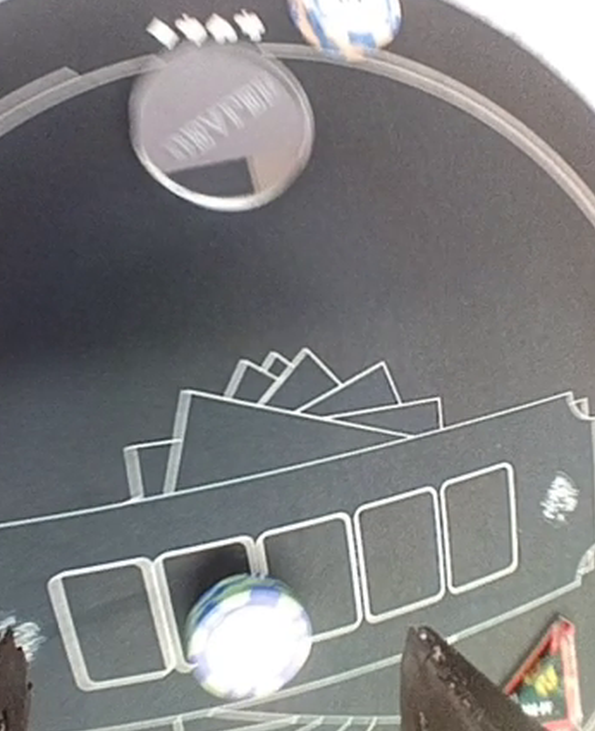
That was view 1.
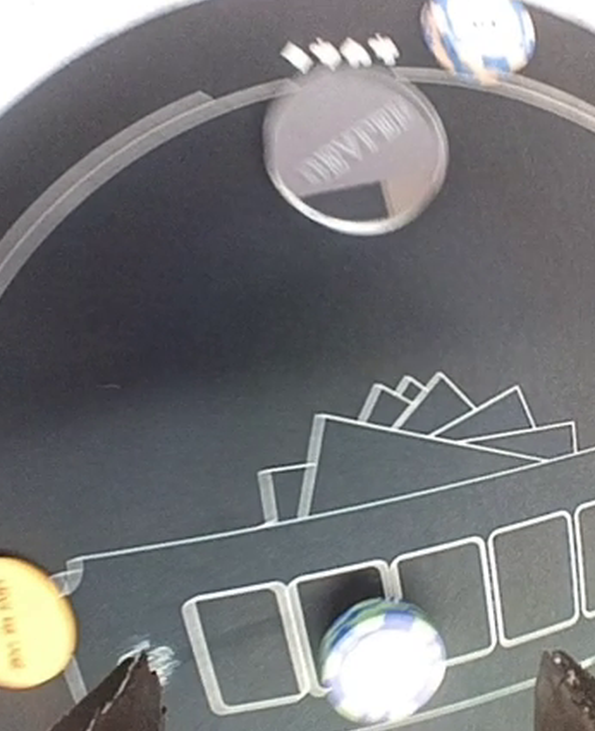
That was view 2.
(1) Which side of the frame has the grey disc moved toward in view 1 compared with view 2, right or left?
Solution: left
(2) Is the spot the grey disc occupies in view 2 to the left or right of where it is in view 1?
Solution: right
